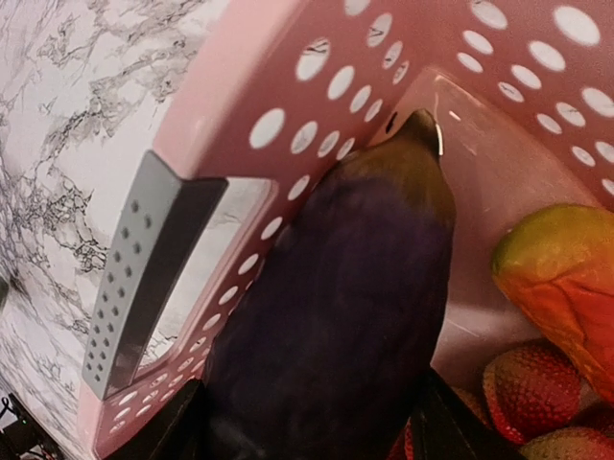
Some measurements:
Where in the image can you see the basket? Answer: (240, 86)
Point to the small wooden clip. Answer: Not in frame
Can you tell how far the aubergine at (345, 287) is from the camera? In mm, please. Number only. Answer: 75
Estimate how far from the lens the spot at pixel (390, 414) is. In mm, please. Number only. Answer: 73
